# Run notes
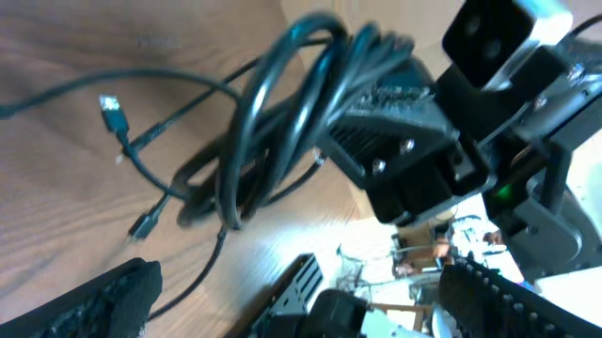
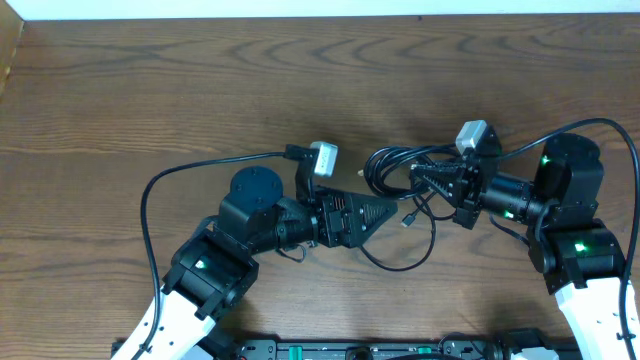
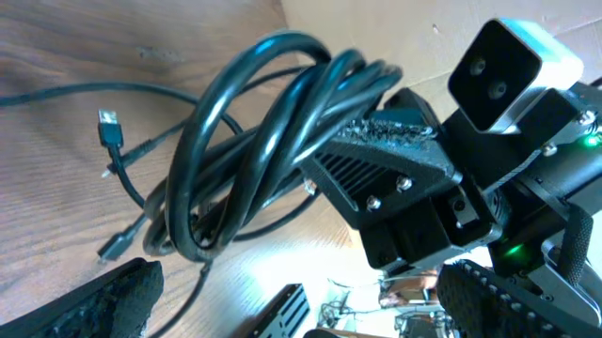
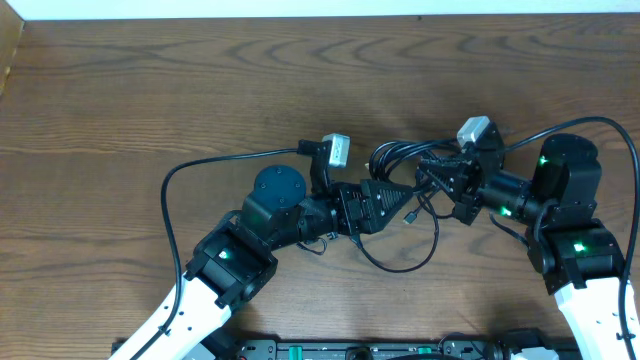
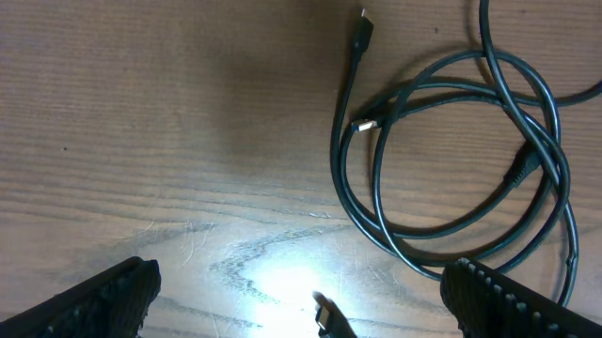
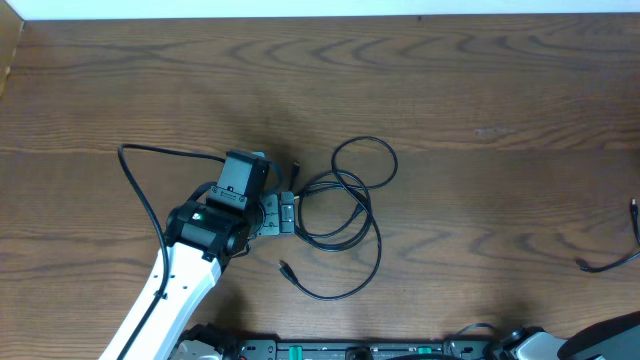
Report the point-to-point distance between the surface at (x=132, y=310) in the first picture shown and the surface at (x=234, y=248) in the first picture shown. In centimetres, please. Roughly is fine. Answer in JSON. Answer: {"value_cm": 40}
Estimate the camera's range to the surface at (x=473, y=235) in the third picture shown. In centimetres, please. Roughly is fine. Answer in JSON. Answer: {"value_cm": 15}
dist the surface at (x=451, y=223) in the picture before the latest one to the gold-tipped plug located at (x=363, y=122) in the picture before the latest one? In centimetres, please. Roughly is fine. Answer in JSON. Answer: {"value_cm": 11}
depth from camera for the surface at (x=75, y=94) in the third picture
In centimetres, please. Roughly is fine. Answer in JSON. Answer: {"value_cm": 32}
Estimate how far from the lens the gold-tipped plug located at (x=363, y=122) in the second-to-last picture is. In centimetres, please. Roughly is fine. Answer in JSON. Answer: {"value_cm": 22}
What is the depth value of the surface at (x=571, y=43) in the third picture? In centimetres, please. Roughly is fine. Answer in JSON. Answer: {"value_cm": 65}
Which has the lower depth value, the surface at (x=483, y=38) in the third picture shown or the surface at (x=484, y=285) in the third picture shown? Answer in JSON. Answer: {"value": "surface at (x=484, y=285) in the third picture shown"}
